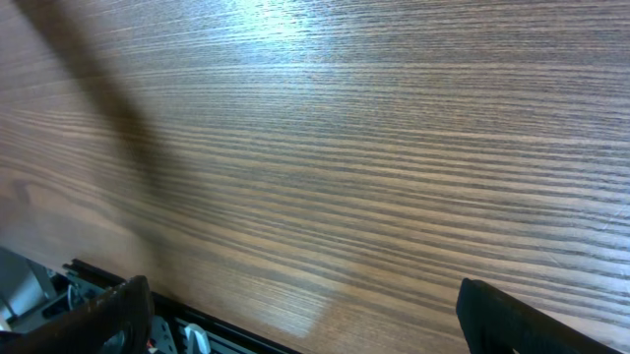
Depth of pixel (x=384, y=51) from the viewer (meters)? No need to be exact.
~0.17 m
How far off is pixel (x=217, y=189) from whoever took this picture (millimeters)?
~279 mm
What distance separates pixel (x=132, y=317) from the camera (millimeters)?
~83 mm
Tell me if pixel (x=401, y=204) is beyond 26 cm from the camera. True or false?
false
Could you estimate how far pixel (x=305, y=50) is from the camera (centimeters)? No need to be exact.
~19 cm
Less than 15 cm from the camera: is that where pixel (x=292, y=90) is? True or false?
false
